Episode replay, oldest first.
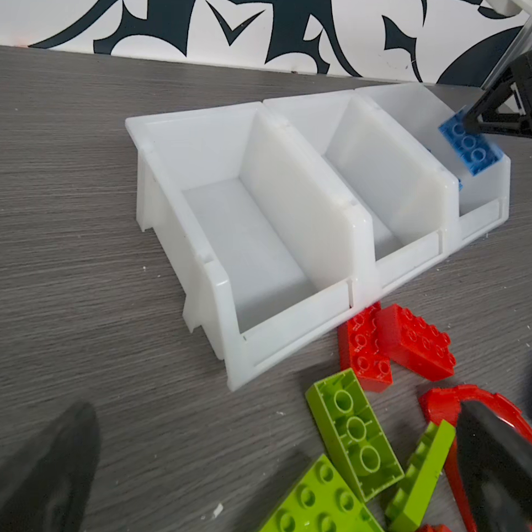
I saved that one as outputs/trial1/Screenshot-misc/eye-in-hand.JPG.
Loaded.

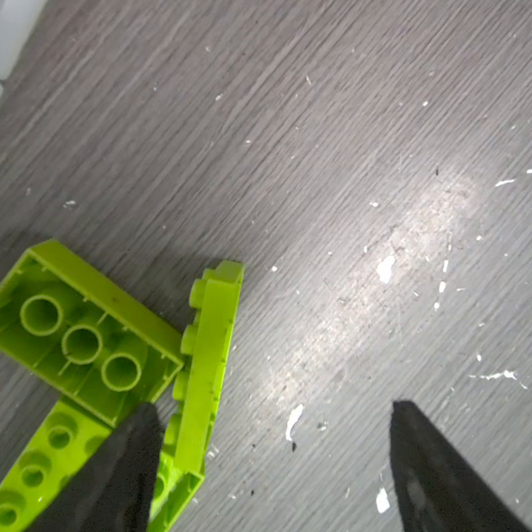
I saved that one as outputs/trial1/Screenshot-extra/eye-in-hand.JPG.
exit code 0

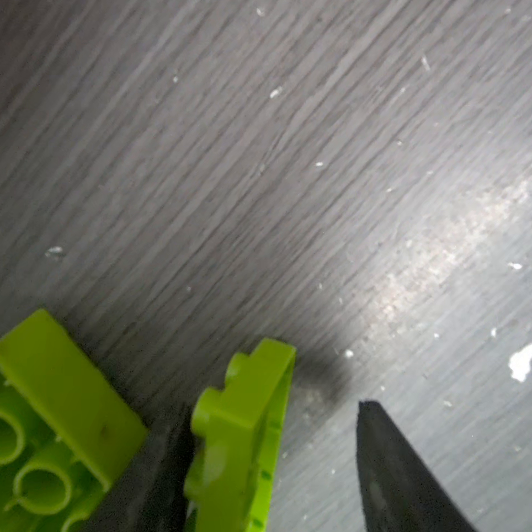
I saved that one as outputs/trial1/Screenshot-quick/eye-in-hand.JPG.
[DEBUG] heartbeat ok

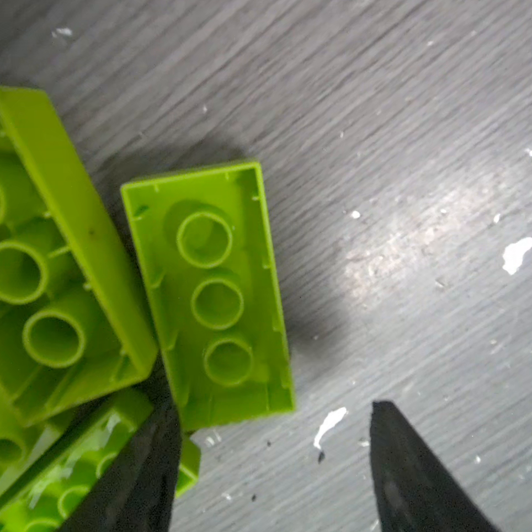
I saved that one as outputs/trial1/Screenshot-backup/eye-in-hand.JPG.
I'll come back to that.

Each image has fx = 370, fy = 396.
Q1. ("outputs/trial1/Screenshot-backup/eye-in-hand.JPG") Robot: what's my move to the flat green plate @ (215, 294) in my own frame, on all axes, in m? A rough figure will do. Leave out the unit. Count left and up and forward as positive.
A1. +0.01, +0.03, +0.01

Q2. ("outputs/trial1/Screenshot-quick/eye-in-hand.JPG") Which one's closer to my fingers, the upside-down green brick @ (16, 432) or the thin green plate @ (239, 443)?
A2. thin green plate

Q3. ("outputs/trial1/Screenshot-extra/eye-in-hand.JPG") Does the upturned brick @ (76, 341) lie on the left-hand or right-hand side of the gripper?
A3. left

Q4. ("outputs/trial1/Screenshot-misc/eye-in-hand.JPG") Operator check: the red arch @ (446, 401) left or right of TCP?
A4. right

